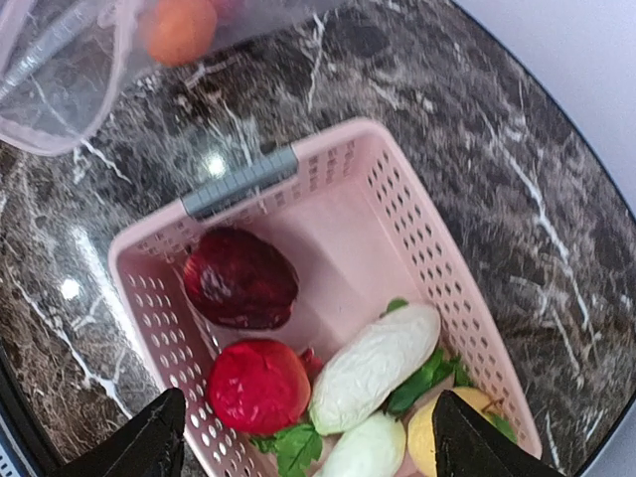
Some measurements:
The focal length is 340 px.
Q1. Is the basket near column 397, row 190 less than 0.085m from the gripper's fingertips?
Options: No | Yes
A1. No

